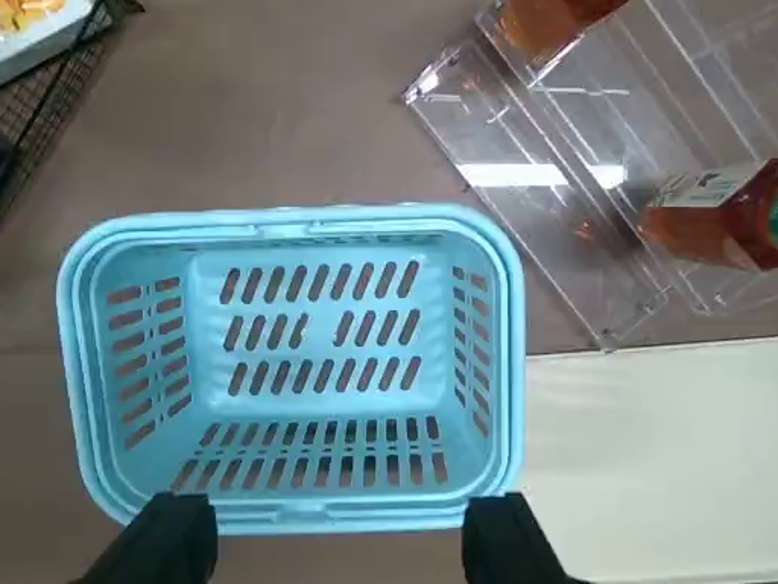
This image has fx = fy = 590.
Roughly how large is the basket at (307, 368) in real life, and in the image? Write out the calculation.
Real span ≈ 31.8 cm
Edge pixels: (67, 376), (523, 363)
Span in pixels = sqrt((523 - 67)^2 + (376 - 363)^2) = 456 px
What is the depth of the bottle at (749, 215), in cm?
37.8
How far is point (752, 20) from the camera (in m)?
0.53
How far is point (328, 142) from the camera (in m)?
0.56
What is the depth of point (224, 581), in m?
0.64
